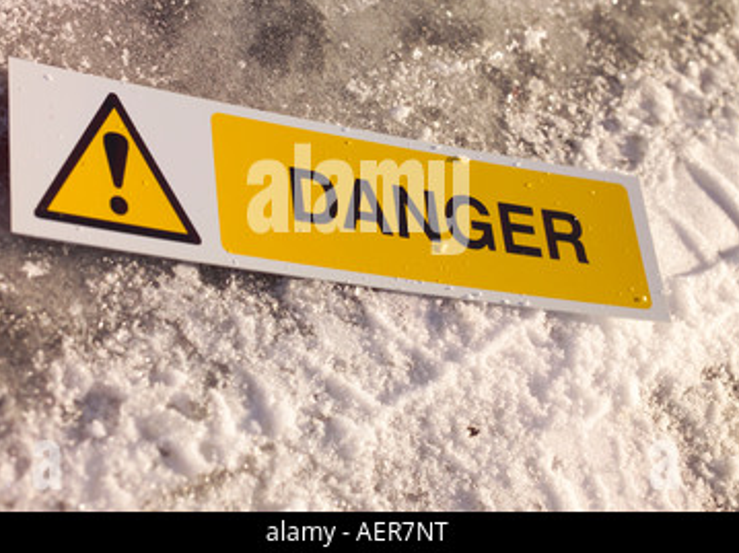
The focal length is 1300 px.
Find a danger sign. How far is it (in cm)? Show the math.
Location: (320, 202)
Edges: (11, 140), (653, 257)
Size in the image = √((653 − 11)² + (257 − 140)²) = 653 px
True size ≈ 29.0 cm
Depth = focal length × true size / size in the image = 1300 × 29.0 / 653 = 57.7 cm
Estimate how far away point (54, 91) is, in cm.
55.8
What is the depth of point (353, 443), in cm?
55.2
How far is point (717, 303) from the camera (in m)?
0.63
